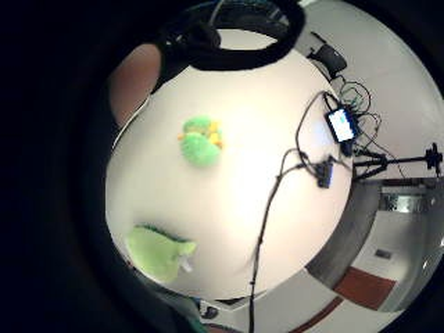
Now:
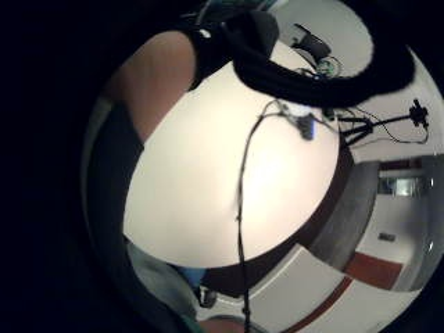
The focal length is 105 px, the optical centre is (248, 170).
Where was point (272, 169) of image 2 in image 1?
[284, 230]
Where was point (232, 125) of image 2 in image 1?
[244, 186]
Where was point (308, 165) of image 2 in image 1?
[322, 219]
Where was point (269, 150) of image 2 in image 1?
[284, 211]
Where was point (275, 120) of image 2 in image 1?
[294, 173]
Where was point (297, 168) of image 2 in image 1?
[310, 224]
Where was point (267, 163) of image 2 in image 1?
[280, 224]
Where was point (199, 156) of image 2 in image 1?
[205, 221]
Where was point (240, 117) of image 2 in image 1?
[254, 174]
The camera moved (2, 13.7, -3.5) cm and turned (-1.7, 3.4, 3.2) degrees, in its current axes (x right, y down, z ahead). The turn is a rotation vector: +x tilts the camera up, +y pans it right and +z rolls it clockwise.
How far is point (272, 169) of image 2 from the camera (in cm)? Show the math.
Same point in image 1: (284, 230)
Lens distortion: too large to triangulate
Estimated depth ≈ 26.8 cm
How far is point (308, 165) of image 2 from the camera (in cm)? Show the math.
Same point in image 1: (322, 219)
Lens distortion: too large to triangulate
Estimated depth ≈ 29.6 cm
